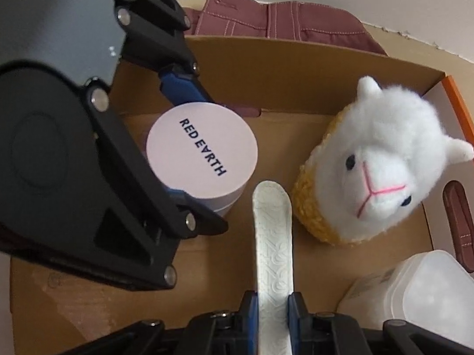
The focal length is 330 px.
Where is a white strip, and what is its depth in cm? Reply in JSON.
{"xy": [271, 201], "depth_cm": 15.6}
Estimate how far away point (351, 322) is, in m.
0.095
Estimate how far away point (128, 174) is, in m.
0.094
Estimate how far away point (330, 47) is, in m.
0.183
